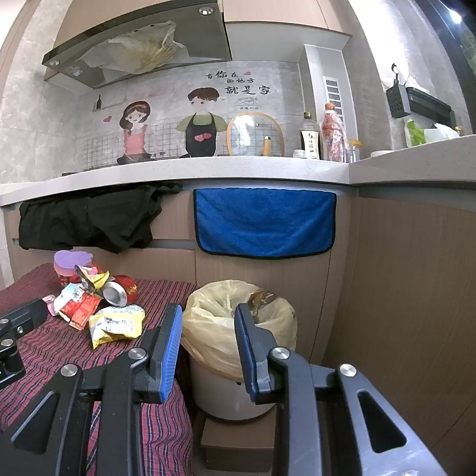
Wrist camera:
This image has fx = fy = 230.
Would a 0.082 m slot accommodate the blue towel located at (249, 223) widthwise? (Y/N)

N

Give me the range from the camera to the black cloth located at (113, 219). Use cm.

57.9 cm

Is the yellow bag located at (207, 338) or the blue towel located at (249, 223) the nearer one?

The yellow bag

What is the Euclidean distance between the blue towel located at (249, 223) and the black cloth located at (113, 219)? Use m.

0.361 m

